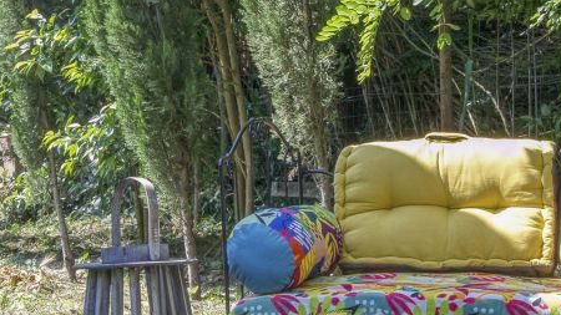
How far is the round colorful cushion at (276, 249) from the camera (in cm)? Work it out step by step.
Edges: (225, 249), (342, 249)
Actual size ≈ 37.7 cm
Size in the image = 342 − 225 = 117 px
Focal length ≈ 1280 px
Depth = focal length × actual size ÷ size in the image = 1280 × 37.7 ÷ 117 = 412.4 cm
